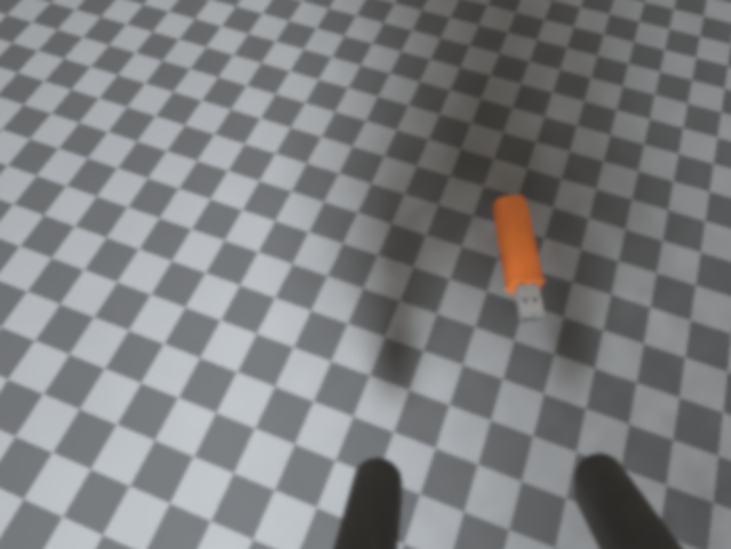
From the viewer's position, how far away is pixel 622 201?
0.679 ft

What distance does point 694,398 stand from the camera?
0.176 metres

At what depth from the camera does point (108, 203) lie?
22.7 centimetres

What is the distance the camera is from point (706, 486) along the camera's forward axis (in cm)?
16.5

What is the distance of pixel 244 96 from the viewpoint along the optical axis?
0.244 meters

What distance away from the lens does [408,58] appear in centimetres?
24.6

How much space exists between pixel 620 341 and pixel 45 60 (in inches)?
11.02

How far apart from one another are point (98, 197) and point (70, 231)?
17 mm

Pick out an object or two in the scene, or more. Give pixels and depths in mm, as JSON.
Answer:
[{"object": "plug", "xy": [518, 256], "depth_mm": 188}]

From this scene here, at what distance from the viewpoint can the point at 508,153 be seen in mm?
221

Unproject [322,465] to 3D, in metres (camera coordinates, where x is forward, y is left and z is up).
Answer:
(0.180, 0.013, -0.061)

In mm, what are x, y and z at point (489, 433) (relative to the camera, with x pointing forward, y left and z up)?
(178, -41, -53)

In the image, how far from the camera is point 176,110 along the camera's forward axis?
244 millimetres

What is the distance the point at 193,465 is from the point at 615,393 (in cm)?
14.2
